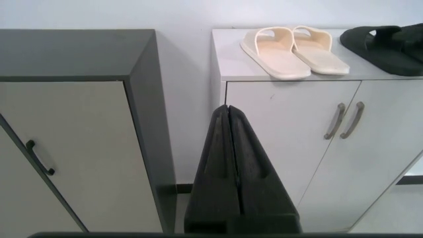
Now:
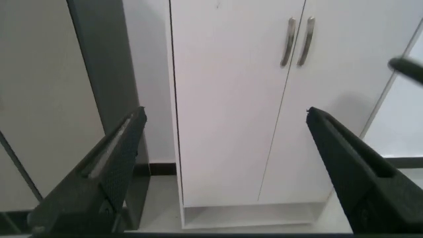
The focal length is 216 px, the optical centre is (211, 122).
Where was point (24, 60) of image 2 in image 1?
[76, 135]
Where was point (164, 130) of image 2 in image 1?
[192, 158]
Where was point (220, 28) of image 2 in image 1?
[270, 113]
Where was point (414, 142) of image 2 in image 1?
out of view
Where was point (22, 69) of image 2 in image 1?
[74, 142]
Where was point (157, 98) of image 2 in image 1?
[187, 133]
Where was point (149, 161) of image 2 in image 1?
[176, 182]
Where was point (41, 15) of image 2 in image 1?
[95, 101]
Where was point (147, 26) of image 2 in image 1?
[181, 71]
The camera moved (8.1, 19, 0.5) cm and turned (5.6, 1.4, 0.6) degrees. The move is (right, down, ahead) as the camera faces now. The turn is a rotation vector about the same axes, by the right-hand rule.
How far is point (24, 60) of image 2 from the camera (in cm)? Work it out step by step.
Same point in image 1: (76, 135)
Lens distortion: small
Corrected for the turn = (76, 135) rotated by (-5.6, -1.4, -0.6) degrees = (67, 158)
Parallax in y = 158 - 60 = 98 px
Pixels from centre = 158 - 122 = 36 px
Depth = (focal length * move down - pixels from centre * move ahead) / parallax = (216 * 19 - 36 * 0.5) / 98 = (4104 - 18) / 98 = 4086 / 98 = 41.7 cm
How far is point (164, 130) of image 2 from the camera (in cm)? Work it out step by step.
Same point in image 1: (192, 158)
Lens distortion: small
Corrected for the turn = (192, 158) rotated by (-5.6, -1.4, -0.6) degrees = (187, 180)
Parallax in y = 180 - 130 = 50 px
Pixels from centre = 180 - 122 = 58 px
Depth = (focal length * move down - pixels from centre * move ahead) / parallax = (216 * 19 - 58 * 0.5) / 50 = (4104 - 29) / 50 = 4075 / 50 = 81.5 cm
